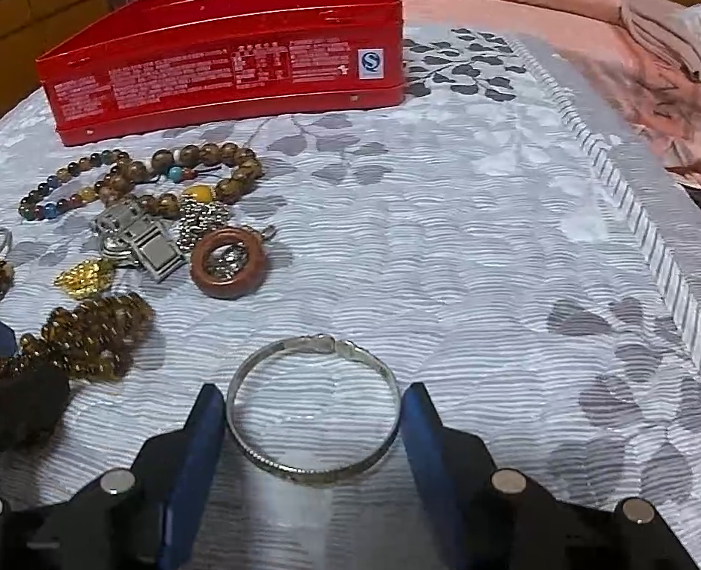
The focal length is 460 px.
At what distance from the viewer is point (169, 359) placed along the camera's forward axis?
14.5 cm

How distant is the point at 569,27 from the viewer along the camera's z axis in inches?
27.22

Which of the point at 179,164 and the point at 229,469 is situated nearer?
the point at 229,469

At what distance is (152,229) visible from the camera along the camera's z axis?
172 mm

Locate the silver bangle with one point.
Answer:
[313, 415]

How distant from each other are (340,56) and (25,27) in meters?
1.637

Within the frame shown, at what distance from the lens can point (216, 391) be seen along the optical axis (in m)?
0.117

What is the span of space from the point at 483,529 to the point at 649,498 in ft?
0.249

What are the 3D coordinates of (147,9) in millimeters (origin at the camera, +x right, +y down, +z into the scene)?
(-209, -294, 385)

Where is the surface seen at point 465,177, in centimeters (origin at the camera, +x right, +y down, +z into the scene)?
(5.7, -5.2, 21.4)

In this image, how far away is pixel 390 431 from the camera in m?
0.122

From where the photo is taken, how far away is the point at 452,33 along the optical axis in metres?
0.401

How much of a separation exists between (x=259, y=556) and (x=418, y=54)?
0.374 meters

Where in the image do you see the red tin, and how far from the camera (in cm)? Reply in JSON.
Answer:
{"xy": [231, 65], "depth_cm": 24.6}

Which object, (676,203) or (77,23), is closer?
(676,203)

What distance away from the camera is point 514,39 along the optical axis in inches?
15.64

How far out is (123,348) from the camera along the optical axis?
143 millimetres

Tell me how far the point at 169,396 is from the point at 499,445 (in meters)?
0.101
